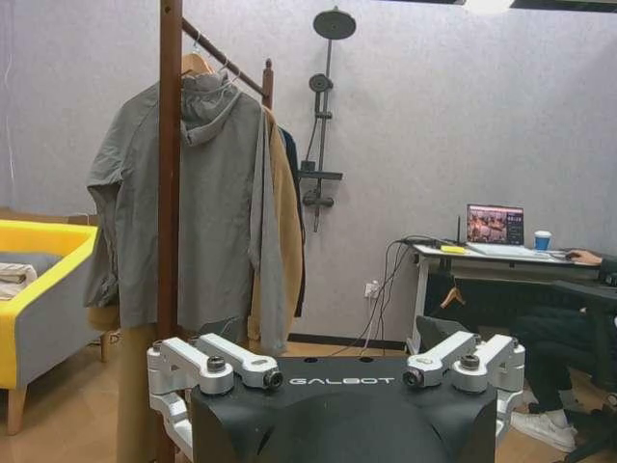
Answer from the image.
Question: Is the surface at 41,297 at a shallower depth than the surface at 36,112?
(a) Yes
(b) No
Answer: a

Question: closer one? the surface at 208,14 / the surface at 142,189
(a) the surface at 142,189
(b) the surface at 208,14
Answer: a

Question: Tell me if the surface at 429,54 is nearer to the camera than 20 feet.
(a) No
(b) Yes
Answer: b

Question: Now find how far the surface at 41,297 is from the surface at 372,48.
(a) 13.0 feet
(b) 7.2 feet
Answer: b

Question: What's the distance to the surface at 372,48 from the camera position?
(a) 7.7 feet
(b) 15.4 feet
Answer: a

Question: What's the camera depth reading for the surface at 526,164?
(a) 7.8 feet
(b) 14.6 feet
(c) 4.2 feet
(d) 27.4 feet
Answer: a

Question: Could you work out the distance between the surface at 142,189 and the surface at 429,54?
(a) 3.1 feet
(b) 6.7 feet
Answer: b

